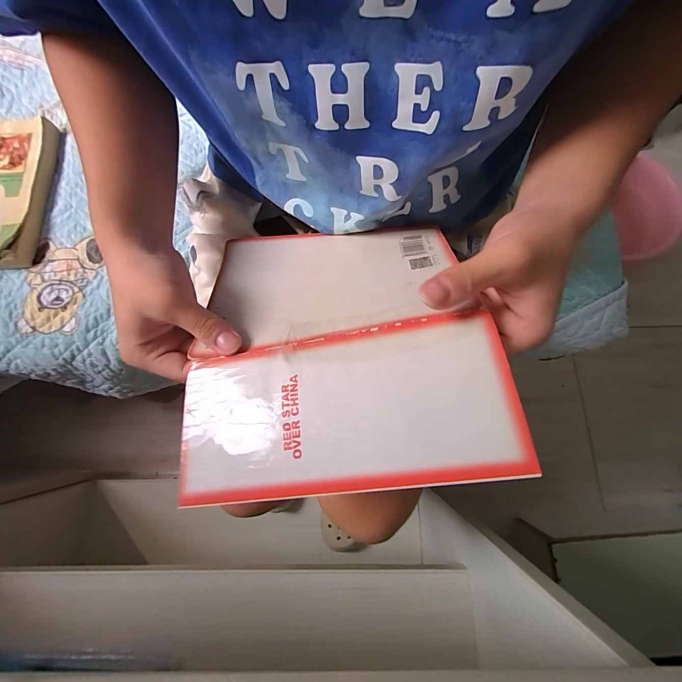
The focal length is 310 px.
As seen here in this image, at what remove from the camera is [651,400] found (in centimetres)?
111.3

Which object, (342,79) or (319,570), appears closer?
(342,79)

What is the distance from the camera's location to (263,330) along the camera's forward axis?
0.237 m

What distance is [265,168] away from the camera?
0.892 ft

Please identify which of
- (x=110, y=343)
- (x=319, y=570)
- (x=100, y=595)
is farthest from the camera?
(x=319, y=570)

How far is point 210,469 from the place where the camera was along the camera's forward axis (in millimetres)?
198

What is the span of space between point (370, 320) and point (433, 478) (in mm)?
104

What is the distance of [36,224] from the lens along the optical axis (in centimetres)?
45.4

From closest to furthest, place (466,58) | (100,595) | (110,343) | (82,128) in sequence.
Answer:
(466,58) → (82,128) → (110,343) → (100,595)

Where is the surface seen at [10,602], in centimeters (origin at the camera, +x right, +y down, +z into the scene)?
(-49.8, 39.4, 47.1)

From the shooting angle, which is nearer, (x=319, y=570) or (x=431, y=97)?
(x=431, y=97)

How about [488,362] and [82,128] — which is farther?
[82,128]

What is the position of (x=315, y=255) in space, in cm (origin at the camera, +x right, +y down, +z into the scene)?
(-2.4, -8.1, 29.4)

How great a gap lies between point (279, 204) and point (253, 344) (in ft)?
0.489

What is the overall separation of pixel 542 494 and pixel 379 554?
0.598 m

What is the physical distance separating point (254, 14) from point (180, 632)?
0.808 m

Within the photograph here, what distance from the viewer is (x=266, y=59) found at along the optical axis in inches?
7.41

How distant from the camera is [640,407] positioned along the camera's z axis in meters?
1.097

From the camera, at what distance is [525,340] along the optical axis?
19.6cm

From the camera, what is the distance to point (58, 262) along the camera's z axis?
1.466ft

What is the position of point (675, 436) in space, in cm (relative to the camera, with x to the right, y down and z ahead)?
(110.5, 31.6, 103.0)

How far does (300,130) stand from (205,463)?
23.3cm

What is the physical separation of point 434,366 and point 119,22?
11.25 inches
